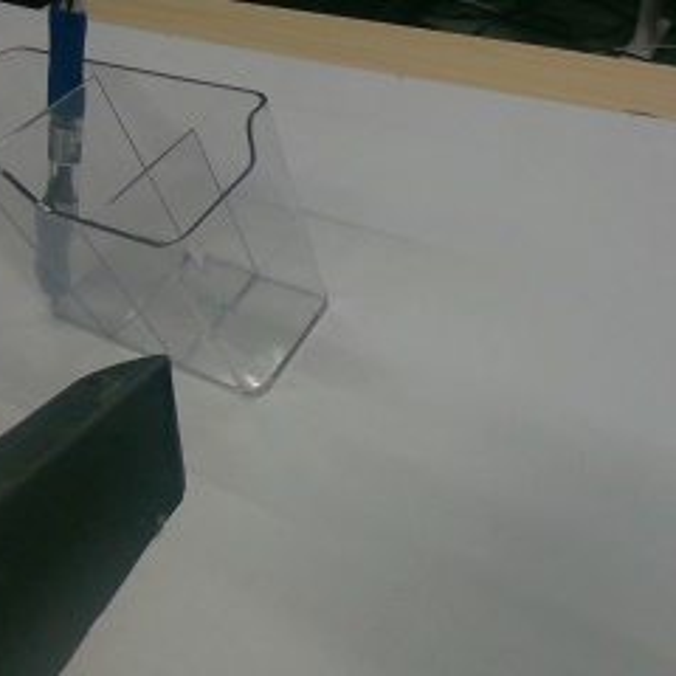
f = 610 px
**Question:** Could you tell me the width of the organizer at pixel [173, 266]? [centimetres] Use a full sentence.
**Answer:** The breadth of the organizer at pixel [173, 266] is about 16.0 cm.

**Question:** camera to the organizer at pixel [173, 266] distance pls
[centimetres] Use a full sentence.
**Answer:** The organizer at pixel [173, 266] sits 18.7 cm from the camera.

